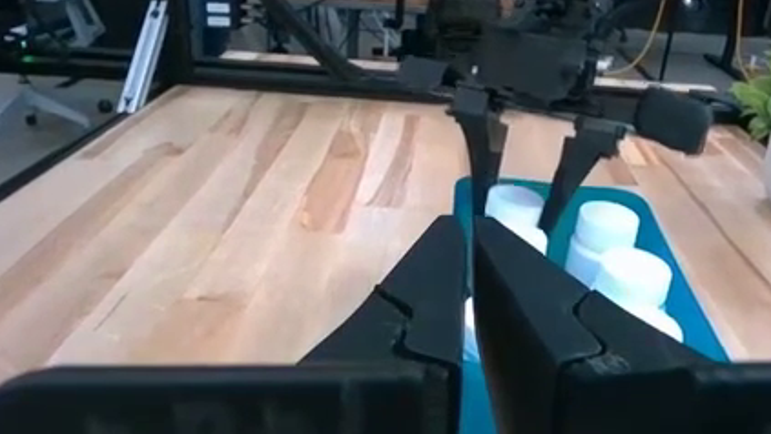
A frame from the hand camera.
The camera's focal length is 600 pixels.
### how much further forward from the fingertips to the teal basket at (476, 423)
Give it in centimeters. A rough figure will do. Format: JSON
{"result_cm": 13}

